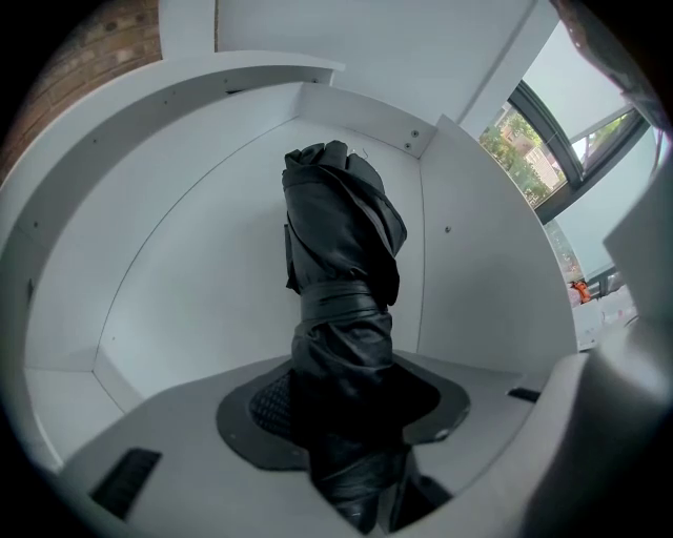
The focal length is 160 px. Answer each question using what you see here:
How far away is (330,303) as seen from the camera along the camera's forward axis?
0.281 ft

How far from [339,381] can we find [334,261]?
6.3cm

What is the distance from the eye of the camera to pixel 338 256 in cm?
8.7

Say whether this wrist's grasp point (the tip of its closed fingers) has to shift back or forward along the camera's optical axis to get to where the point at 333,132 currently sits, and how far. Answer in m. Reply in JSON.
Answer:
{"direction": "forward", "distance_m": 0.128}

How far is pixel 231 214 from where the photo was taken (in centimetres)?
15.0

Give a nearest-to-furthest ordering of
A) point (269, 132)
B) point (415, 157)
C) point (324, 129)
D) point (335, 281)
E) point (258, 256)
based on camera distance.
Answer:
point (335, 281), point (258, 256), point (269, 132), point (324, 129), point (415, 157)

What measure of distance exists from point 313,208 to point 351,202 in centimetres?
2.3

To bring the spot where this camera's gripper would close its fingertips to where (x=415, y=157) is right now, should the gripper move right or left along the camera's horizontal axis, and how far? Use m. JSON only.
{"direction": "right", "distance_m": 0.155}

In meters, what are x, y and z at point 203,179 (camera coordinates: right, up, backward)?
(-0.174, 0.119, -0.150)

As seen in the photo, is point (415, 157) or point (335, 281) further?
point (415, 157)

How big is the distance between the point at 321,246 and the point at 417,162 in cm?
33.4

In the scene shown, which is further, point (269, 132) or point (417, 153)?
point (417, 153)

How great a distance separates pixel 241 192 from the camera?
0.158 metres

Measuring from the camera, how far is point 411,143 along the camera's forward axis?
25.7 centimetres

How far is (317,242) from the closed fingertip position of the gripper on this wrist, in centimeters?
7.6

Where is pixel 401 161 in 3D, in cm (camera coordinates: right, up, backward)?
(11.9, 21.2, -25.9)

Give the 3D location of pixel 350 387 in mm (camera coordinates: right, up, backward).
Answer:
(6, -59, -70)

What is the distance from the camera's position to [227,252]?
0.467 ft

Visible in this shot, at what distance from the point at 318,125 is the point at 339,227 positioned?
0.292 metres

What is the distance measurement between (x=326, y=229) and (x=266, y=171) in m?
0.161

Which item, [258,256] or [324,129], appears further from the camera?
[324,129]

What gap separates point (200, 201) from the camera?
14.2 cm

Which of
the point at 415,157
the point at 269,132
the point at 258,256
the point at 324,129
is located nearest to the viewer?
the point at 258,256

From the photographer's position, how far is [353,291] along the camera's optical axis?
85 millimetres

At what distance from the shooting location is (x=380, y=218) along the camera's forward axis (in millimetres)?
92

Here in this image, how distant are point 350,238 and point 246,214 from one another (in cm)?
13.4

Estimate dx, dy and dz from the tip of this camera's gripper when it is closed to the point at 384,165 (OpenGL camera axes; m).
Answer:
(0.070, 0.238, -0.132)
